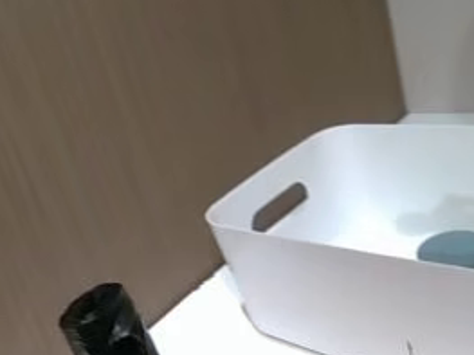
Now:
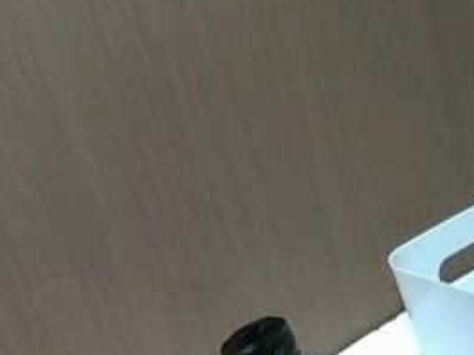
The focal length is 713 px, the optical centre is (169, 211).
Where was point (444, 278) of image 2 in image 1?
[257, 229]
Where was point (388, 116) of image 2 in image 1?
[191, 77]
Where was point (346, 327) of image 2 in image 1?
[169, 288]
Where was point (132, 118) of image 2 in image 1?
out of view
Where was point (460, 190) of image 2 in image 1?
[261, 145]
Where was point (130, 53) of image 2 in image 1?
out of view
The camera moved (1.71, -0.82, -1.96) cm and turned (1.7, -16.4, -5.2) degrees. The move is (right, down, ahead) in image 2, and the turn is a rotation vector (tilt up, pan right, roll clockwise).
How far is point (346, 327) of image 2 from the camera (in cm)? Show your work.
In image 1: (169, 288)
Lens distortion: small
Without the rotation = (169, 288) rotated by (-1.7, 16.4, 5.2) degrees = (370, 322)
Disparity in x = 370 - 346 = 24 px
Pixels from centre = 370 - 169 = 201 px
Depth = (focal length * move right - pixels from centre * move ahead) / disparity = (713 * 1.71 - 201 * (-1.96)) / 24 = (1219.23 - (-393.96)) / 24 = 1613.19 / 24 = 67.2 cm
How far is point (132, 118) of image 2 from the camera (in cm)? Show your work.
In image 1: out of view, so can't triangulate
Estimated depth: about 56.1 cm
